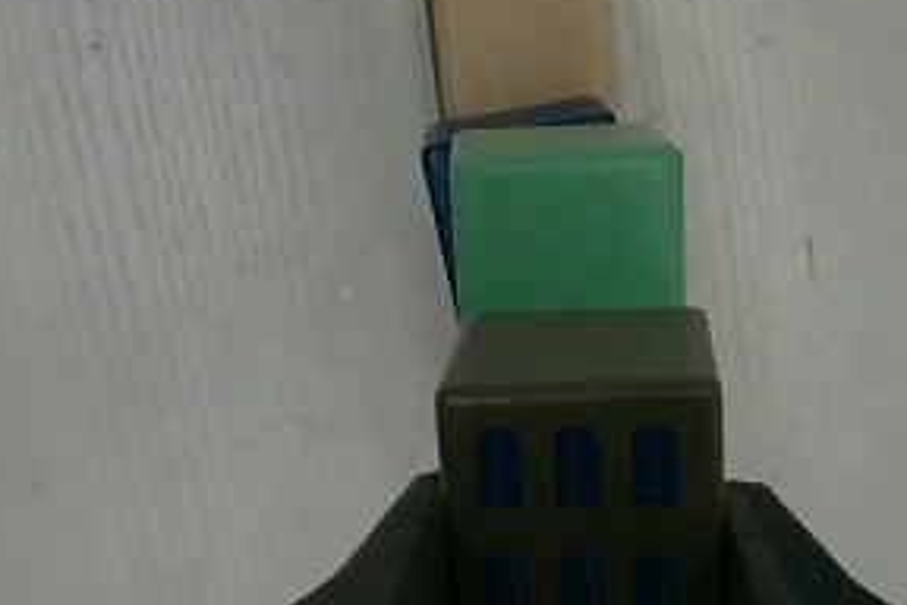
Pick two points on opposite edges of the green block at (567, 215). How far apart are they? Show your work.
Real span: about 2.9 cm
Endpoints: (449, 224), (685, 207)
Span in pixels = sqrt((685 - 449)^2 + (224 - 207)^2) = 237 px
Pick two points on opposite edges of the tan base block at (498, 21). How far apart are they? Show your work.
Real span: about 3.0 cm
Endpoints: (429, 28), (611, 12)
Span in pixels = sqrt((611 - 429)^2 + (28 - 12)^2) = 183 px
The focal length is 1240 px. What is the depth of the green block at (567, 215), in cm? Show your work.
Depth = focal length * real span / span in pixels = 1240 * 2.9 / 237 = 15.2 cm
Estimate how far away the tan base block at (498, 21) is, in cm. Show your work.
Depth = focal length * real span / span in pixels = 1240 * 3.0 / 183 = 20.3 cm
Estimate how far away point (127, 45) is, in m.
0.241
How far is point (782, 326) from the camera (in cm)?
27.0
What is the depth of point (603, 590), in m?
0.130
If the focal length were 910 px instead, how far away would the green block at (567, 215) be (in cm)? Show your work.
Depth = focal length * real span / span in pixels = 910 * 2.9 / 237 = 11.1 cm
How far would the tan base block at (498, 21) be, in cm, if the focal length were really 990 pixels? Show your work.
Depth = focal length * real span / span in pixels = 990 * 3.0 / 183 = 16.2 cm
